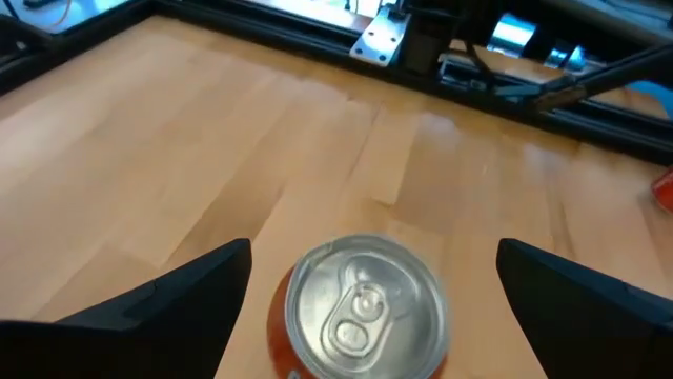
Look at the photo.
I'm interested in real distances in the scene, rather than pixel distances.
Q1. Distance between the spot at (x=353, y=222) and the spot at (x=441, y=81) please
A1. ~23.4 centimetres

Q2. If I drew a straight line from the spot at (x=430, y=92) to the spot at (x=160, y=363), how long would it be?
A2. Roughly 41.5 centimetres.

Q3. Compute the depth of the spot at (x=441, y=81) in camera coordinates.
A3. 41.2 centimetres.

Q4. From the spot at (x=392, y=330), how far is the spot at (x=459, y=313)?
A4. Looks like 16.0 centimetres.

